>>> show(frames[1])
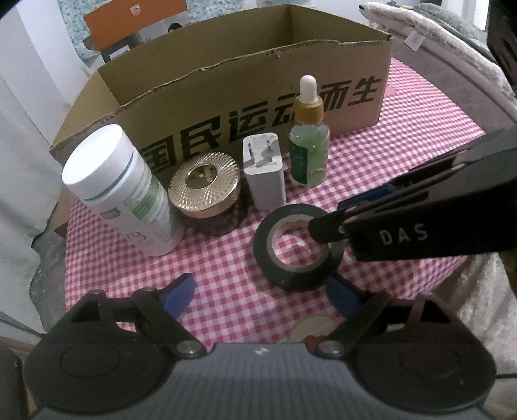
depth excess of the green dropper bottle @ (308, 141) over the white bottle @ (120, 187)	4.1 cm
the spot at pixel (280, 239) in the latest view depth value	18.9 cm
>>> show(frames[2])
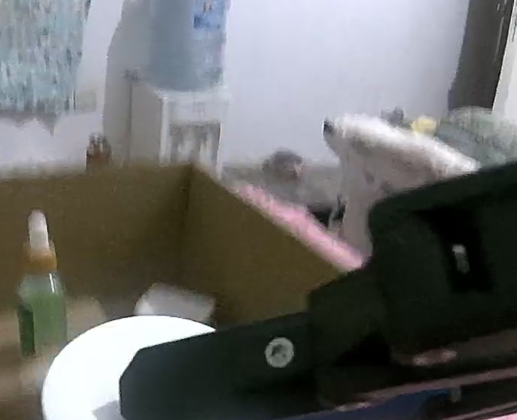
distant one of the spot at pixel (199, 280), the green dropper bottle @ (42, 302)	the spot at pixel (199, 280)
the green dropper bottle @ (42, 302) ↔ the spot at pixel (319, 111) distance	221.3 cm
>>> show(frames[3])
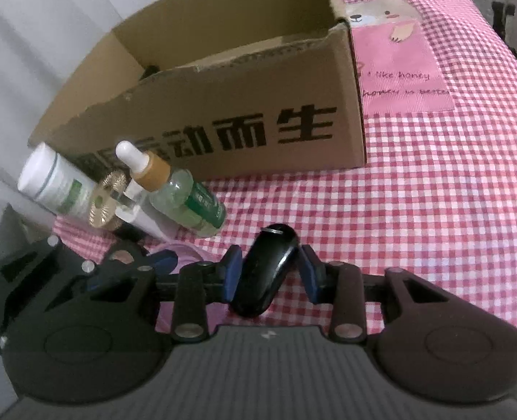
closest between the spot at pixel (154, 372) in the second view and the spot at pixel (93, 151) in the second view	the spot at pixel (154, 372) in the second view
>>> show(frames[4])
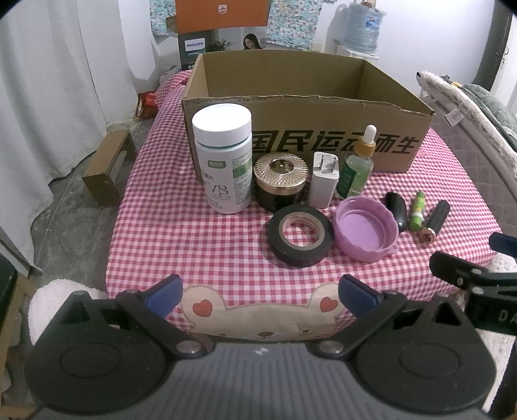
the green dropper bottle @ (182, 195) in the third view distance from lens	17.7 cm
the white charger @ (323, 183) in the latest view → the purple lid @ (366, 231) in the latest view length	7.5 cm
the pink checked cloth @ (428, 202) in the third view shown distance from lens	18.8 cm
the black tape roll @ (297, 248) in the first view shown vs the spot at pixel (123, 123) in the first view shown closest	the spot at pixel (123, 123) in the first view shown
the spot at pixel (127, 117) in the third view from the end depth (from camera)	199.3 cm
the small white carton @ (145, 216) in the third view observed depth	20.3 cm
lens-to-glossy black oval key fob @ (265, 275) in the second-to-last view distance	14.4 cm
